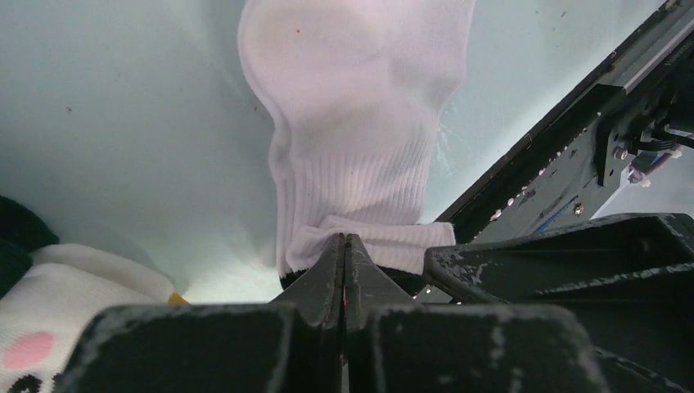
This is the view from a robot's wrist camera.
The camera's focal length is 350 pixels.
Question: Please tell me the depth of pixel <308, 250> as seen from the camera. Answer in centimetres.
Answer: Roughly 14.3 cm from the viewpoint.

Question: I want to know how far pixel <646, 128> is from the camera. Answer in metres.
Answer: 0.294 m or so.

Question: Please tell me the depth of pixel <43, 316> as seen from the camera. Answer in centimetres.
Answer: Roughly 9.2 cm from the viewpoint.

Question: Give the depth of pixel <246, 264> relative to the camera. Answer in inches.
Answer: Roughly 5.7 in from the viewpoint.

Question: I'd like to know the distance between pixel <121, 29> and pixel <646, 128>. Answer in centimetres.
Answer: It's about 37.1 cm.

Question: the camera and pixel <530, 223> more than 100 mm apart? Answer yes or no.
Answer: Yes.

